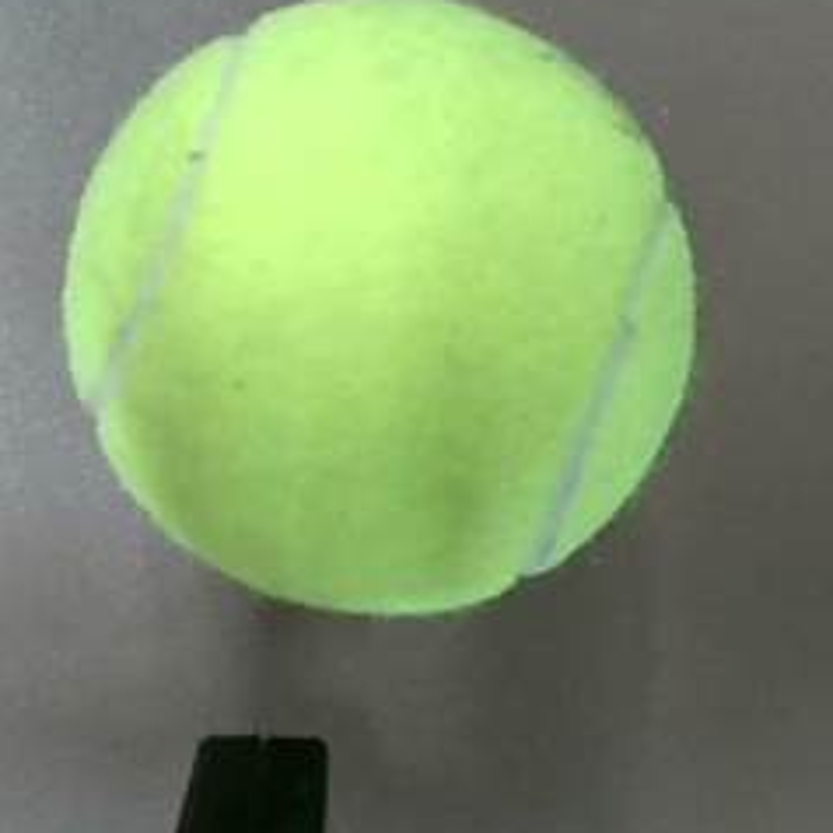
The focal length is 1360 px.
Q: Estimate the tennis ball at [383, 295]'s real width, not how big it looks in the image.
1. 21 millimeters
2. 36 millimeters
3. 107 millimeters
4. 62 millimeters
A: 4.
